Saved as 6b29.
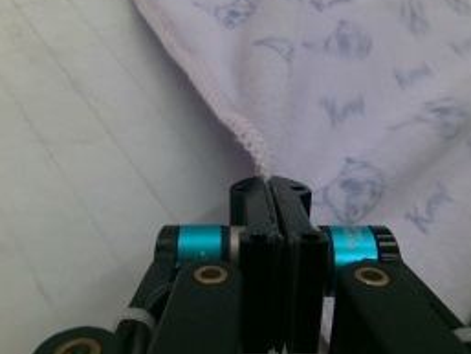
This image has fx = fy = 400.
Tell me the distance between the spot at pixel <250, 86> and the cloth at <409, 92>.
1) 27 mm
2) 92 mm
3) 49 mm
2
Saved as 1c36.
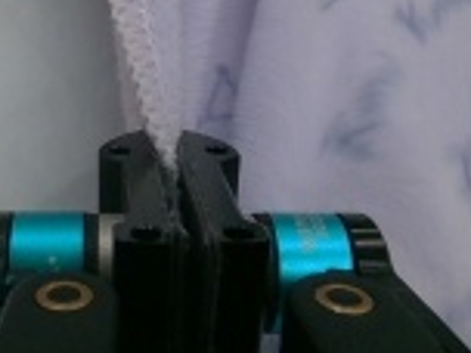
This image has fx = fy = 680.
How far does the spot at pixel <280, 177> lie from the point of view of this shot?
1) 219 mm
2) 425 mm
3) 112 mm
3
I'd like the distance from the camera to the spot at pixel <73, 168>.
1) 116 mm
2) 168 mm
1
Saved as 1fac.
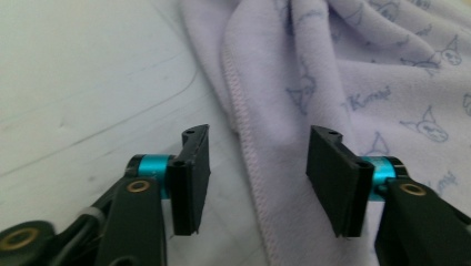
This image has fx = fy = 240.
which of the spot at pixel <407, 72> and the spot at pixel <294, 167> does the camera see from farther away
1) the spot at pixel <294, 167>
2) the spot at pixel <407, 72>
2
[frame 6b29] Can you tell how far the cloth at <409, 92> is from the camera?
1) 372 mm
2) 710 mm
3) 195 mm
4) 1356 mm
3
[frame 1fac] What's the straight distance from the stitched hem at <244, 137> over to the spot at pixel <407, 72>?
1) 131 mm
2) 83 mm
1
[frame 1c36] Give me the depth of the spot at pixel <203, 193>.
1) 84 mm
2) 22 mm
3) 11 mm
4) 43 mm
1
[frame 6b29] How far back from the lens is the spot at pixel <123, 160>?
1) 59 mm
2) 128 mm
2
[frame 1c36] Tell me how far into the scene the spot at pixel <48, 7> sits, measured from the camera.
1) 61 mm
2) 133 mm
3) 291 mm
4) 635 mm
2
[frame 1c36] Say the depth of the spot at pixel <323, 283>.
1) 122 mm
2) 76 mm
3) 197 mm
2
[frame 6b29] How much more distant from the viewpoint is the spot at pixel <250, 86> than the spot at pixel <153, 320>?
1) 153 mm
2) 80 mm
2
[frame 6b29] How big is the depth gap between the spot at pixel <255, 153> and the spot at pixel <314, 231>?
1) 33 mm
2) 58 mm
1
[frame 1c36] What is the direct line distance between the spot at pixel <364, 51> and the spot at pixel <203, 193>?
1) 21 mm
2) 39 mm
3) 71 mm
3
